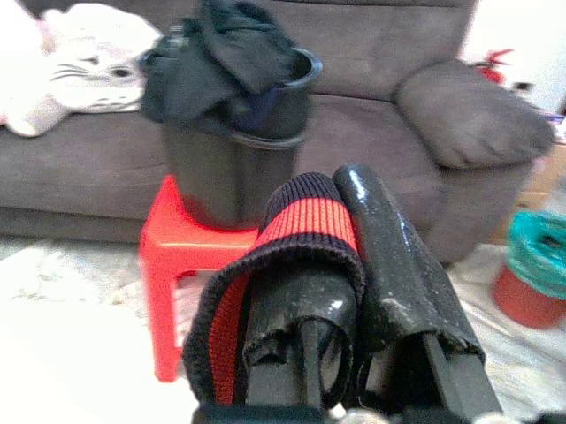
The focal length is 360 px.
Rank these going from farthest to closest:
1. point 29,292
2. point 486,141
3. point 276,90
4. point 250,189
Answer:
point 29,292, point 486,141, point 250,189, point 276,90

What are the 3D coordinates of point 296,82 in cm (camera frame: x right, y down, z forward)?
(1.9, -17.9, 50.9)

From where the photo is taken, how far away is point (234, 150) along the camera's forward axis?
53.8 cm

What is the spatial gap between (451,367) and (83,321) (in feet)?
3.730

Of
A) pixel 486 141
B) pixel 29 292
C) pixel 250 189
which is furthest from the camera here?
pixel 29 292

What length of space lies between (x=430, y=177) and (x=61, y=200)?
99.3 centimetres

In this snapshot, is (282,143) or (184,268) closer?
(282,143)

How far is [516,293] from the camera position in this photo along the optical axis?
1029 mm

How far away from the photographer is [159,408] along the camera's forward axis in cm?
83.2

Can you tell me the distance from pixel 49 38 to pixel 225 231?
852mm

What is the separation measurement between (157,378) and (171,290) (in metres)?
0.317

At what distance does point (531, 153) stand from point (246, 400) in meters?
1.022

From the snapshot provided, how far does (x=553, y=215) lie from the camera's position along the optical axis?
3.494 feet

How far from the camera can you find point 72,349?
3.068 ft

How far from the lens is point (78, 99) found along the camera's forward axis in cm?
94.7

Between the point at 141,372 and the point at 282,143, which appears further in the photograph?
the point at 141,372

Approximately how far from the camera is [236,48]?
17.81 inches

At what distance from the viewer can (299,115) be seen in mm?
550

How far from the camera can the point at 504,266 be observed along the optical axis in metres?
1.068

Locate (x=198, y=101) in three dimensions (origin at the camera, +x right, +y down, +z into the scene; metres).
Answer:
(-0.106, -0.135, 0.451)

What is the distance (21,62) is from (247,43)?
0.802m

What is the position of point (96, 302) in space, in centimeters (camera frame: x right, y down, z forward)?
(-54.9, 27.7, 105.5)
